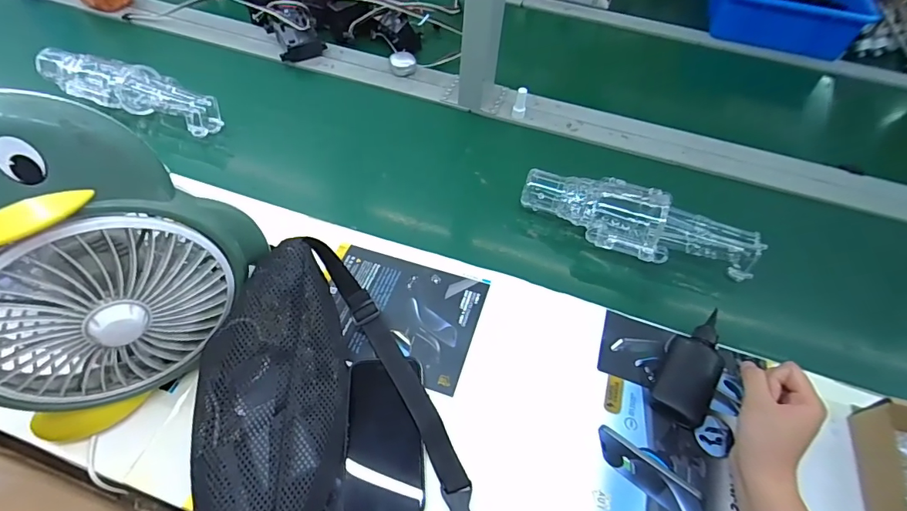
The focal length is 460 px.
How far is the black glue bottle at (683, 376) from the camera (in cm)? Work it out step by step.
Endpoints: (717, 309), (676, 422)
Physical size ≈ 12.9 cm
Apparent size = √((717 − 676)² + (422 − 309)²) = 120 px
Depth = focal length × physical size / apparent size = 460 × 12.9 / 120 = 49.5 cm
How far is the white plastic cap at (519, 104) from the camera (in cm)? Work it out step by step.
Endpoints: (525, 87), (517, 117)
Physical size ≈ 5.1 cm
Apparent size = √((525 − 517)² + (117 − 87)²) = 31 px
Depth = focal length × physical size / apparent size = 460 × 5.1 / 31 = 75.7 cm
